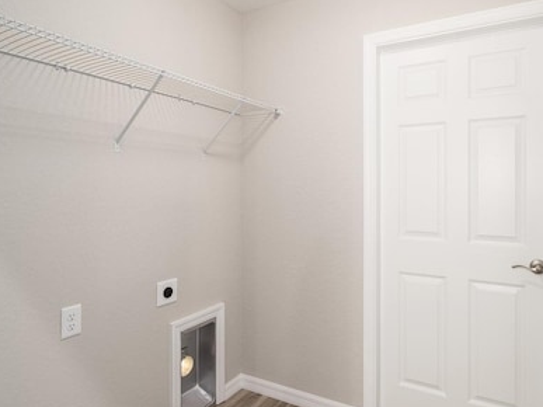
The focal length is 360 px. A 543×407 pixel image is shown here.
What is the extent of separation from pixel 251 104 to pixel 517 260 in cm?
175

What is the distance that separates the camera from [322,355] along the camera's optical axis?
2.18 metres

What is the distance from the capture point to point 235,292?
2.46 metres

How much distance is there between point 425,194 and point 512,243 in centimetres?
48

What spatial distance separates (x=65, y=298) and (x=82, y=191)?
0.45 metres

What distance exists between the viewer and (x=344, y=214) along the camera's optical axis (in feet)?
6.82

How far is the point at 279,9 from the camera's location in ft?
7.58

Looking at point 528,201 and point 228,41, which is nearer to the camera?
point 528,201

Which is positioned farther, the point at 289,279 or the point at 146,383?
the point at 289,279

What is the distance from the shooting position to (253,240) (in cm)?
246

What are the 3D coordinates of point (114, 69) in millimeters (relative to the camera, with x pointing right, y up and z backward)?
(-697, 615, -1741)

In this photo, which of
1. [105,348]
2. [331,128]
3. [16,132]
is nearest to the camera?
[16,132]

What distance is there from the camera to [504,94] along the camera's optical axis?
161 cm

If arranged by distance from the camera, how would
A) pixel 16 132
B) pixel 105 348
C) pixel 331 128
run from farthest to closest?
pixel 331 128
pixel 105 348
pixel 16 132

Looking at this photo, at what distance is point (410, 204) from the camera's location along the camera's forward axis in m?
1.91

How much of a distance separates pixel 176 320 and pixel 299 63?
167 cm

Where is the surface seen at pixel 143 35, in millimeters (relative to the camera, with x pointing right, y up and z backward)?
(-617, 842, -1881)

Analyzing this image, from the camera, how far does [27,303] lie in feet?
4.98

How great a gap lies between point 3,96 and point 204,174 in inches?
39.5

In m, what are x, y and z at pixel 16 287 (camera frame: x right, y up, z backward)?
(-0.93, -0.31, -1.49)

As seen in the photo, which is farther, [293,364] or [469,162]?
[293,364]

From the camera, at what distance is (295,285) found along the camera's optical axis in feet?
7.48

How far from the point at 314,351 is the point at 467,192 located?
1.30m
